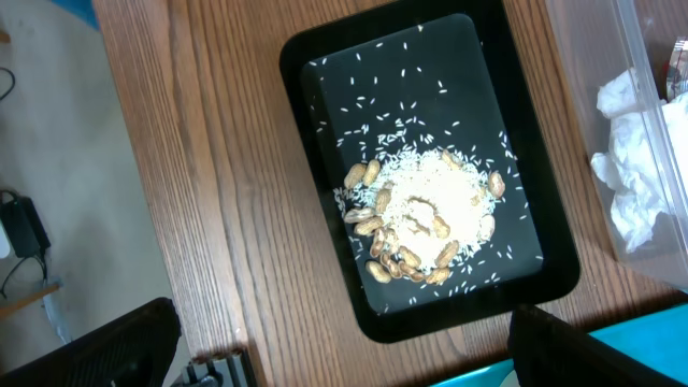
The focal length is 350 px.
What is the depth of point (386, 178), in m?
0.32
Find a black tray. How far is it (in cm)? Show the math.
Position in the image: (539, 280)
Edge pixels: (320, 197), (538, 131)
Size in the image = sqrt((538 - 320)^2 + (197 - 131)^2) = 228 px
Physical size: about 19.2 cm
Depth = focal length * physical size / size in the image = 350 * 19.2 / 228 = 29.5 cm
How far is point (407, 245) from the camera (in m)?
0.32
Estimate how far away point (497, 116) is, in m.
0.32
